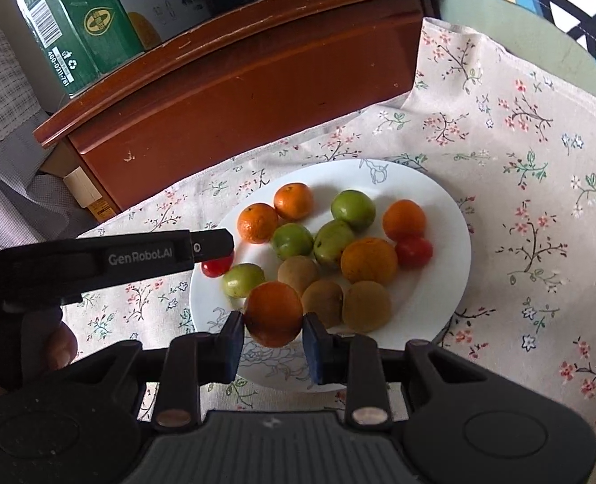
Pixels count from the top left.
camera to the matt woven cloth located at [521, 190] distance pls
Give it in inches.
8.7 in
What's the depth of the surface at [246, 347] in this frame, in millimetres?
200 mm
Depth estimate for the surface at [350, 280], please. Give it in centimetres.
19.9 cm
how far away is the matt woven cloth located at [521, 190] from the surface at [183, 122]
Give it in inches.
13.3 in
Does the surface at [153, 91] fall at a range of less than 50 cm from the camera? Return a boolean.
true
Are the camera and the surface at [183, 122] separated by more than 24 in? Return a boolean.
false
